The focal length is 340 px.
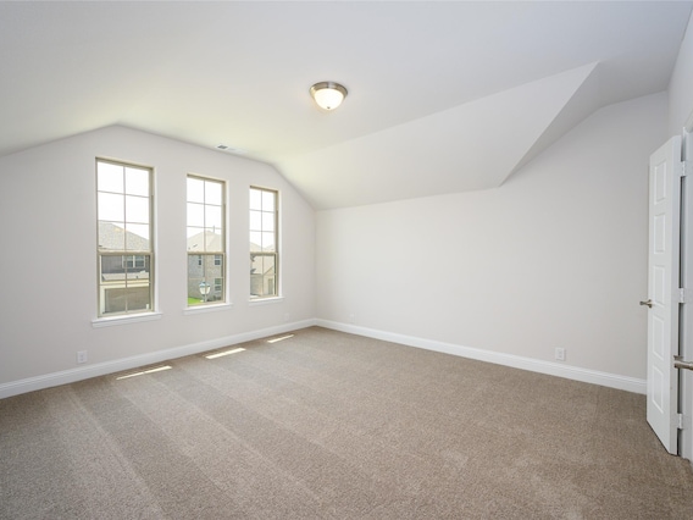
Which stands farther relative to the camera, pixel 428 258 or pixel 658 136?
pixel 428 258

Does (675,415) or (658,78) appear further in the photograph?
(658,78)

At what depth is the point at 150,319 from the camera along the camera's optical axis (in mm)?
4353

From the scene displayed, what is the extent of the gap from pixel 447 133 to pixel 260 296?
3.78 m

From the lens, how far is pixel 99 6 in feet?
5.72

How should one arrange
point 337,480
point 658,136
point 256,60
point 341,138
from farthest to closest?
1. point 341,138
2. point 658,136
3. point 256,60
4. point 337,480

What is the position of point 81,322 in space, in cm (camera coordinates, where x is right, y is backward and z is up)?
(-289, -383, -68)

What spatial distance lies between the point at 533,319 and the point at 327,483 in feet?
10.1

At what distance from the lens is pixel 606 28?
225cm

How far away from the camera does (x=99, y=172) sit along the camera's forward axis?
13.3ft

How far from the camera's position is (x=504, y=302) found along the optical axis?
13.8 ft

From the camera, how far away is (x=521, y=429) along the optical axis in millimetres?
2686

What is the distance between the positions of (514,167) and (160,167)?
435 centimetres

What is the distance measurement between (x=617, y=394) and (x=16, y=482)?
4.80 meters

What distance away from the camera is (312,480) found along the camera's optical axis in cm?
212

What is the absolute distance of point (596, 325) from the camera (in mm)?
3553

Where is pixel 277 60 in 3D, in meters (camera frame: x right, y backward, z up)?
(-0.52, -2.61, 1.51)

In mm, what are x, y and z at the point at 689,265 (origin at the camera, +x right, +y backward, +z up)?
(2270, -2194, -35)

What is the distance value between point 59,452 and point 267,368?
6.55 ft

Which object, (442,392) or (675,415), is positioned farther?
(442,392)

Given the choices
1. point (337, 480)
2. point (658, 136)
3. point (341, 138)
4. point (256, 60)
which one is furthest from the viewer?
point (341, 138)

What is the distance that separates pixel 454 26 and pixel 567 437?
305 cm

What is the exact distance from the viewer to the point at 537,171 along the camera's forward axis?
3894mm
